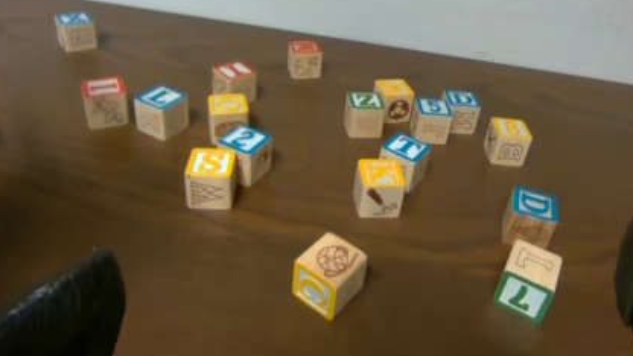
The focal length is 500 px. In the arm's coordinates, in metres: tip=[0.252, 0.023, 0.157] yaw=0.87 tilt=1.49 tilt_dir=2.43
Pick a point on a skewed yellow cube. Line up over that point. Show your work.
Skewed yellow cube: at (209, 175)
Going straight down, the gripper lands: below the image
Offset right in the image ≈ -0.092 m
Offset up in the image ≈ 0.196 m
Image right, in the arm's axes = (cos(yaw), sin(yaw)) = (cos(0.87), sin(0.87)) = (0.645, 0.764)
Image up, in the arm's axes = (-sin(yaw), cos(yaw)) = (-0.764, 0.645)
Move = offset right × image right + offset up × image up = -0.092 × (0.645, 0.764) + 0.196 × (-0.764, 0.645) = (-0.209, 0.056) m
New position = tip + move = (0.252, 0.023) + (-0.209, 0.056) = (0.043, 0.079) m
Distance to move = √((-0.209)² + 0.056²) = 0.216 m
Lined up before moving (within 0.02 m)? 0.216 ≥ 0.02, so no
